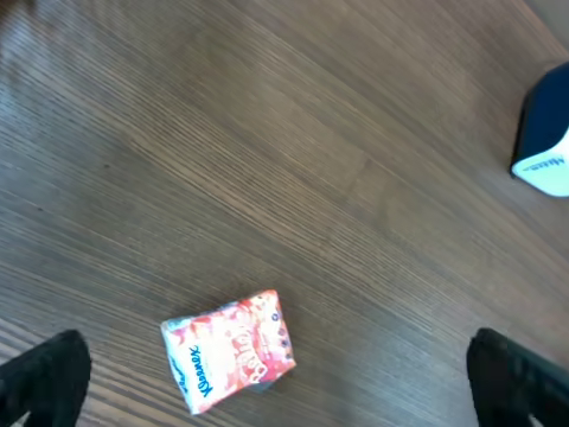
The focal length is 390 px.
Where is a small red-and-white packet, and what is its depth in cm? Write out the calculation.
Location: (228, 343)
Edge pixels: (172, 370), (288, 335)
Apparent span = sqrt((288 - 172)**2 + (370 - 335)**2) = 121 px
Physical span ~ 7.2 cm
Distance from the camera = focal length * physical span / apparent span = 390 * 7.2 / 121 = 23.2 cm
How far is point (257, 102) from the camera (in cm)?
28.9
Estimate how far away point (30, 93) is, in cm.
22.9
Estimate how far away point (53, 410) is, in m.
0.082
